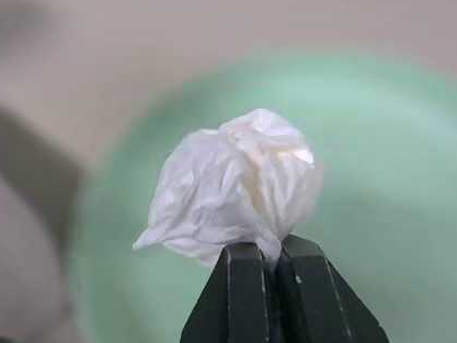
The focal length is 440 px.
1. I'd like to know the width of the tissue at (235,189). Report lengths in meters. Leave out the unit.
0.037
2. distance camera the tissue at (235,189)
Report lengths in meters. Leave out the unit.
0.094
